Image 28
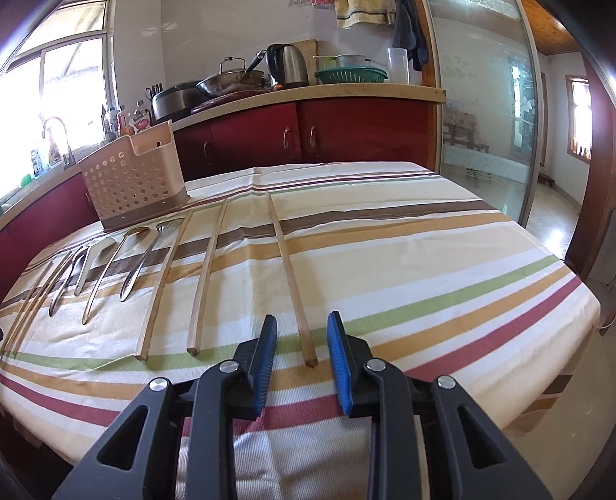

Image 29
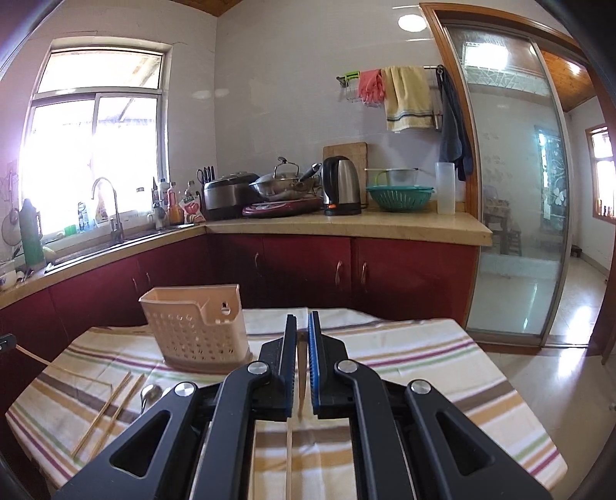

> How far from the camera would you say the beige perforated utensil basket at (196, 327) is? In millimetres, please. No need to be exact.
348 mm
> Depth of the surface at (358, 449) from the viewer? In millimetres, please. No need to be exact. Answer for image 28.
73 mm
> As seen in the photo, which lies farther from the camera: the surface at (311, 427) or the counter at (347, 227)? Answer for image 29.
the counter at (347, 227)
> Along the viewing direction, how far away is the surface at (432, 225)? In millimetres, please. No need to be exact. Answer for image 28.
209 mm
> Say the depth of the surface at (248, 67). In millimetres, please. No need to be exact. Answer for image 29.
1297 mm
